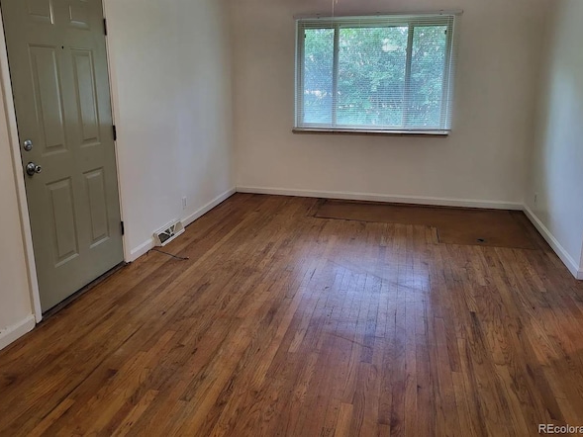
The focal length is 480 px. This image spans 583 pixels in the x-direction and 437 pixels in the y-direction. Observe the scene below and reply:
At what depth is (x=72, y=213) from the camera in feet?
10.2

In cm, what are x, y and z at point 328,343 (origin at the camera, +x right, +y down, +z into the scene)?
(20, 69, 267)

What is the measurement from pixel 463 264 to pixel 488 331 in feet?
3.55

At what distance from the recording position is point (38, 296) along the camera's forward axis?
2.79m

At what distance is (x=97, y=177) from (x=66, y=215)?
0.40 m

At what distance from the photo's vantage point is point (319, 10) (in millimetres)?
5336

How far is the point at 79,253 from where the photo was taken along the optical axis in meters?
3.19

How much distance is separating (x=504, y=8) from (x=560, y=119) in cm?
146

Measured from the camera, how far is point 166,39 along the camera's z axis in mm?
4117

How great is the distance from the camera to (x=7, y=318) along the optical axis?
8.48 ft

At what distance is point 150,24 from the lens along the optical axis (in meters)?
3.86

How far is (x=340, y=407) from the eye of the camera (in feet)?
7.04

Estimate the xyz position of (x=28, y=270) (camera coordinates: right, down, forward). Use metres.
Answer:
(-1.48, 0.29, 2.70)

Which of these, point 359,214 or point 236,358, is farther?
point 359,214

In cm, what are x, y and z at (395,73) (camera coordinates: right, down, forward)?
(114, -158, 529)

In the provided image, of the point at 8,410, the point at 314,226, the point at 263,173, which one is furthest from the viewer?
the point at 263,173

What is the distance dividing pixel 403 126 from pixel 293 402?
3944 mm

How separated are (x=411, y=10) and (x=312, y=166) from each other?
2.00 metres

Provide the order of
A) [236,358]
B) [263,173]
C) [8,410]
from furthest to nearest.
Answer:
[263,173], [236,358], [8,410]

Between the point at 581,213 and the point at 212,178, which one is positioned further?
the point at 212,178

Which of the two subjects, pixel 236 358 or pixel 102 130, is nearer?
pixel 236 358

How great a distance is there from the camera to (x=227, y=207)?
5.46 meters

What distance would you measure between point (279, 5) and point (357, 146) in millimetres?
1815
